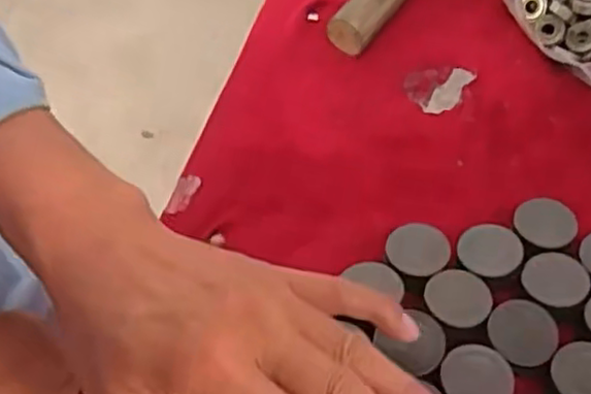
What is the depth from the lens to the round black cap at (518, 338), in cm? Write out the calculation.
Edge pixels: (487, 334), (559, 334)
True span across the line of sight ≈ 3.4 cm
Apparent span = 559 - 487 = 72 px
Focal length ≈ 710 px
Distance from the camera = focal length × true span / apparent span = 710 × 3.4 / 72 = 33.5 cm
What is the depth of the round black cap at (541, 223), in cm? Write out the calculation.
Edge pixels: (513, 223), (578, 223)
True span across the line of sight ≈ 3.5 cm
Apparent span = 578 - 513 = 65 px
Distance from the camera = focal length × true span / apparent span = 710 × 3.5 / 65 = 38.2 cm
